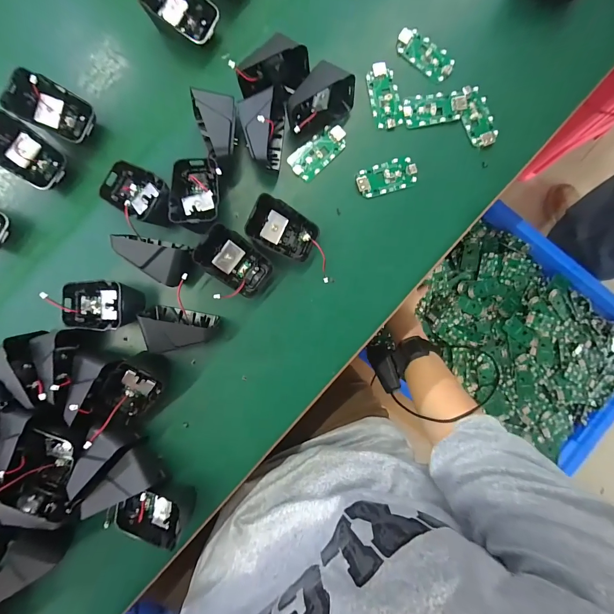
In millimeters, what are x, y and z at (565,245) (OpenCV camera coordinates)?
(571, -136, 684)

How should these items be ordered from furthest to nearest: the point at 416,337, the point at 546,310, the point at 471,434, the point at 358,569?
the point at 546,310 → the point at 416,337 → the point at 471,434 → the point at 358,569

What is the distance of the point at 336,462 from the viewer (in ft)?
1.249

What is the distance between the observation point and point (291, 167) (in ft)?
1.053

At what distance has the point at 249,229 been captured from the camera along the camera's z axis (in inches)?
11.14

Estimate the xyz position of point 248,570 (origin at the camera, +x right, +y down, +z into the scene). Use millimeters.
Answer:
(-64, 291, 341)

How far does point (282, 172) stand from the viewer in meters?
0.322

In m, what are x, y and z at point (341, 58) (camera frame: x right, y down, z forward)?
(0.036, -0.262, 0.327)

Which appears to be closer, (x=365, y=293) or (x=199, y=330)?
(x=199, y=330)

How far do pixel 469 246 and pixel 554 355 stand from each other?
25.7cm

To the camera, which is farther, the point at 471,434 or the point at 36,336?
the point at 471,434

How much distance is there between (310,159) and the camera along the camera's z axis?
32.2 centimetres

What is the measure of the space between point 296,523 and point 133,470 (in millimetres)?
173

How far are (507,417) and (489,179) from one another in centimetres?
44.9

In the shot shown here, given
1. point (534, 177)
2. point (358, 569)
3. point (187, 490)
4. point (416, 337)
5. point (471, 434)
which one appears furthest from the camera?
point (534, 177)

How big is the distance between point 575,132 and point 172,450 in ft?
4.040

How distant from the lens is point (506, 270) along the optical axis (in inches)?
24.39

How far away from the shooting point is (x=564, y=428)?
566mm

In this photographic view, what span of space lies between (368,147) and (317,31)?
134 millimetres

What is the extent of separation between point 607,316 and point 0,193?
1.151 metres

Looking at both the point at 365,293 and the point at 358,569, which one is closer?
the point at 358,569

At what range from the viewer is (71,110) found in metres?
0.311

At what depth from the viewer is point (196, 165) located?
309 millimetres
